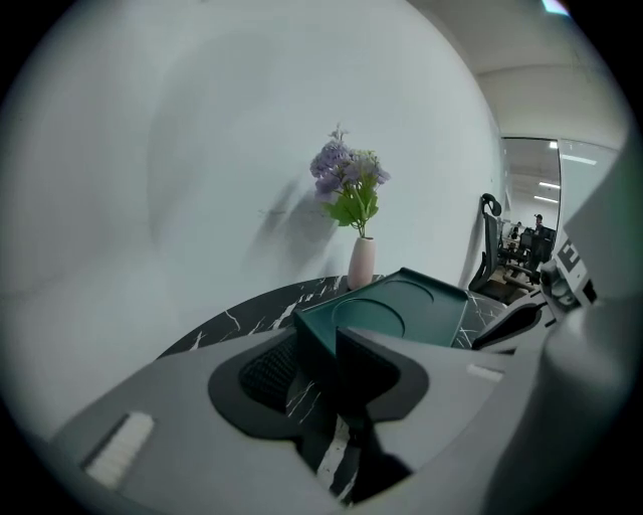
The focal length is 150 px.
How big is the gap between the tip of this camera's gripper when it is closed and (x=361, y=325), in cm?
5.7

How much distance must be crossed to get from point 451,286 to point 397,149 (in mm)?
422

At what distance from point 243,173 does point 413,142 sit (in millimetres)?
545

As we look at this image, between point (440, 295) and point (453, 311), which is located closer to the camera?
point (453, 311)

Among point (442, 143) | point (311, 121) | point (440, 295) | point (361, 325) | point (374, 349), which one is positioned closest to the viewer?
point (374, 349)

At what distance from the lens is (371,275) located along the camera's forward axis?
339mm

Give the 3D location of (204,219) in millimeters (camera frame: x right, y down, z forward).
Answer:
(-229, -70, 255)

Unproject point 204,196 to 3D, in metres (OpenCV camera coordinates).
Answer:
(-0.225, -0.113, 0.243)

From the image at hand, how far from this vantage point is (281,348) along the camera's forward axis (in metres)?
0.083

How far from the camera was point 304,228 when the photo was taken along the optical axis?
35.0 centimetres

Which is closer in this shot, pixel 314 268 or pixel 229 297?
pixel 229 297

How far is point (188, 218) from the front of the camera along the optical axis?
240 mm

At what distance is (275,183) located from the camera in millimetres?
294

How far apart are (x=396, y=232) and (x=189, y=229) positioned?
1.862 feet

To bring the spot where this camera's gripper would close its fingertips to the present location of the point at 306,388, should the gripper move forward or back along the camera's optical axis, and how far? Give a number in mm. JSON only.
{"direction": "forward", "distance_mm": 37}

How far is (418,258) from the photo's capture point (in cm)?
58.0

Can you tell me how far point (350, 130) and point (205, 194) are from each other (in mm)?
365

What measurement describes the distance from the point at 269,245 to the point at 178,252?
0.199m

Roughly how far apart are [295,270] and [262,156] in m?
0.265

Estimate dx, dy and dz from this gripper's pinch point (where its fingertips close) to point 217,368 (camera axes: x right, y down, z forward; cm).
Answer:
(-5.6, 0.0, -5.7)

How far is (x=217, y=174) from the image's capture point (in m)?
0.242

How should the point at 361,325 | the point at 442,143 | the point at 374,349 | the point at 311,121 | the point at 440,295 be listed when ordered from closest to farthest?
the point at 374,349 → the point at 361,325 → the point at 440,295 → the point at 311,121 → the point at 442,143

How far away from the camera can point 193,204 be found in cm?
23.8

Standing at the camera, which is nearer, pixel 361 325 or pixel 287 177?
pixel 361 325

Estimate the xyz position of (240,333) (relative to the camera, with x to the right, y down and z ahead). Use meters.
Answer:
(-0.128, 0.127, 0.212)

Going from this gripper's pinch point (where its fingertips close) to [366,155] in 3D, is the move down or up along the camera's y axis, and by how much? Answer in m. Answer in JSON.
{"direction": "up", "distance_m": 0.208}

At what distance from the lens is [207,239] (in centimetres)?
26.7
